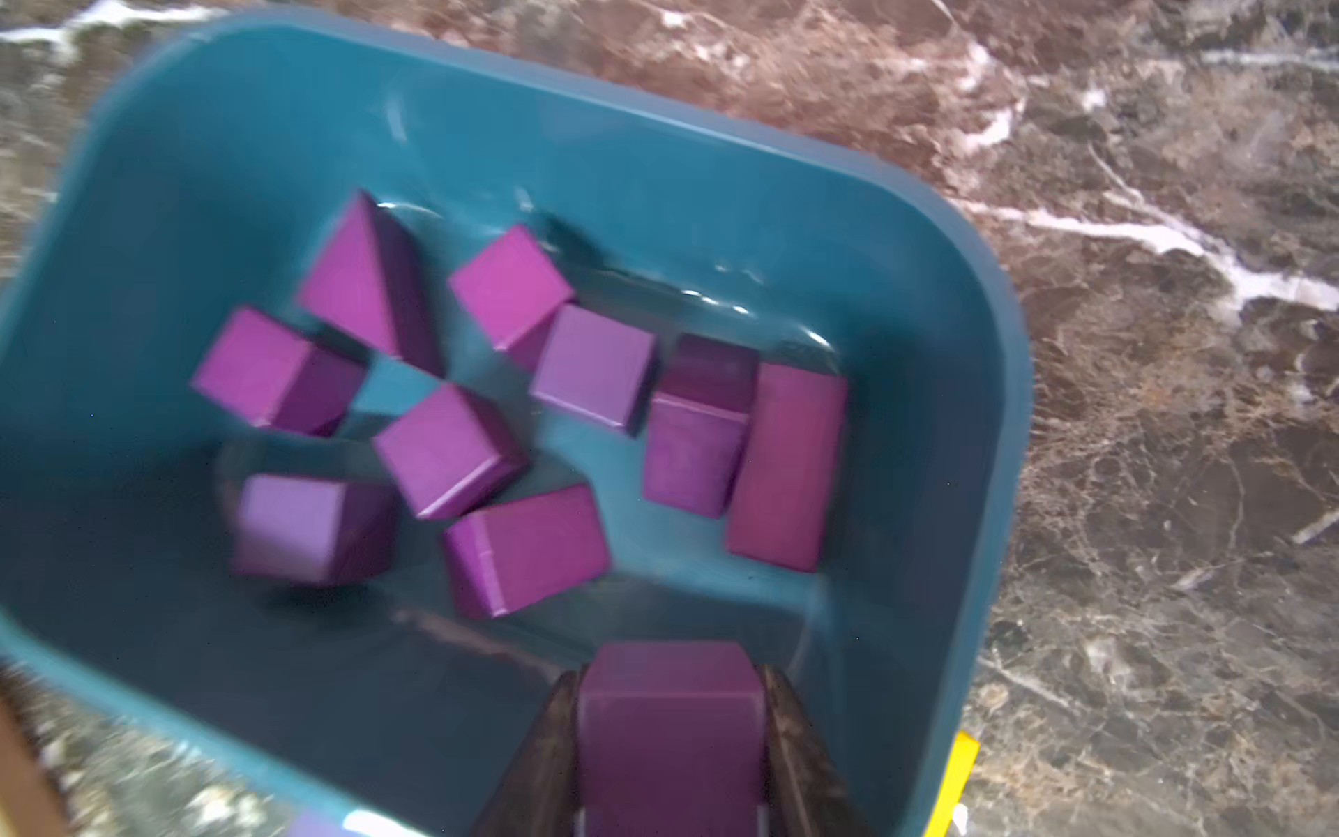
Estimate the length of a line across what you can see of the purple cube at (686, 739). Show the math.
Real size ≈ 3.1 cm
Edge pixels: (577, 739), (765, 739)
Size in pixels = 765 − 577 = 188 px
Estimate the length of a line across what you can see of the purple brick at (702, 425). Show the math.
Real size ≈ 3.0 cm
Edge pixels: (649, 413), (744, 436)
Size in pixels = √((744 − 649)² + (436 − 413)²) = 98 px
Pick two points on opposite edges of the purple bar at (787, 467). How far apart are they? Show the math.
Real size ≈ 2.9 cm
Edge pixels: (744, 459), (835, 476)
Size in pixels = √((835 − 744)² + (476 − 459)²) = 93 px
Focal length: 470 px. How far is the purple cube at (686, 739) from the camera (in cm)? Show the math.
Distance = focal length × real size / size in pixels = 470 × 3.1 / 188 = 7.8 cm
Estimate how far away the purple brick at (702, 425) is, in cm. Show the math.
Distance = focal length × real size / size in pixels = 470 × 3.0 / 98 = 14.4 cm
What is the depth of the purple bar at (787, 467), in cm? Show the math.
Distance = focal length × real size / size in pixels = 470 × 2.9 / 93 = 14.7 cm
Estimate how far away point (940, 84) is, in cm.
17.9
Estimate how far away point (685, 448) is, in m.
0.15
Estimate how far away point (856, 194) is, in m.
0.11
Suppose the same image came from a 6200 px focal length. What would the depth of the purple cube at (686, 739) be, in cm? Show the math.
Distance = focal length × real size / size in pixels = 6200 × 3.1 / 188 = 102.2 cm
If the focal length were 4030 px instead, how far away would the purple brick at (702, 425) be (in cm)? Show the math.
Distance = focal length × real size / size in pixels = 4030 × 3.0 / 98 = 123.4 cm
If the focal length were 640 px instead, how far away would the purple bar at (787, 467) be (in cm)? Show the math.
Distance = focal length × real size / size in pixels = 640 × 2.9 / 93 = 20.0 cm
